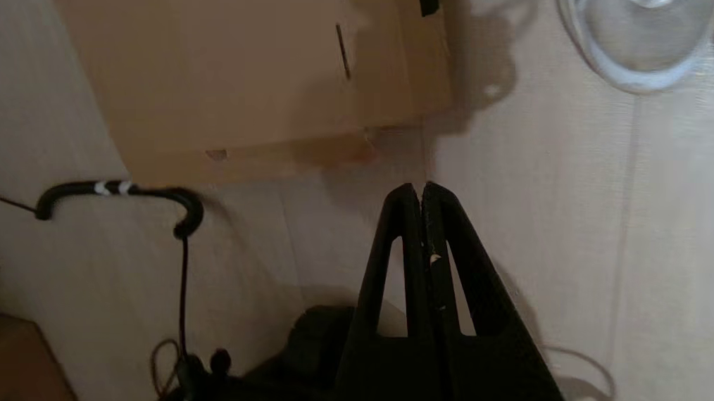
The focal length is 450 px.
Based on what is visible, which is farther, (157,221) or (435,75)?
(157,221)

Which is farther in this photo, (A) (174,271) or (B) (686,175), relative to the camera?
(A) (174,271)

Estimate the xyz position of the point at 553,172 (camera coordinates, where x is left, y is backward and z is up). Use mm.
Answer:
(-198, -446, 28)

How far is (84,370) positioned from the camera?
1.117 metres

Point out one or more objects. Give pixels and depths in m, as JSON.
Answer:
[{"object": "box", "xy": [239, 56], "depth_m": 0.398}, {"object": "shoes", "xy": [676, 22], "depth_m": 0.312}]

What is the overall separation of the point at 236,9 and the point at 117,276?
0.681 metres

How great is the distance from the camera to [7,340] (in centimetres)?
107.2

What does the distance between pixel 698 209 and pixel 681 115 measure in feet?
0.303

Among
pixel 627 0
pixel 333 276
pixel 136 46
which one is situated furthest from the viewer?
pixel 333 276

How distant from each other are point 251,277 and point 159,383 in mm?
457

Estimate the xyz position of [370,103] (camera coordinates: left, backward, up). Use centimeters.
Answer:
(-1.1, -37.4, 7.9)

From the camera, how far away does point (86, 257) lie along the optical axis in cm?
89.7

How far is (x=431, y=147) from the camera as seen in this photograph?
1.622 ft

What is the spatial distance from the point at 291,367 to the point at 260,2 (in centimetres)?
40.1

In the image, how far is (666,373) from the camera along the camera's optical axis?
474 millimetres

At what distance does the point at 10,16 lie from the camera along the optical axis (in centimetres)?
69.9

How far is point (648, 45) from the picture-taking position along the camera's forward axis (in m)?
0.325

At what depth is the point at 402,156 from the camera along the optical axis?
51.4cm
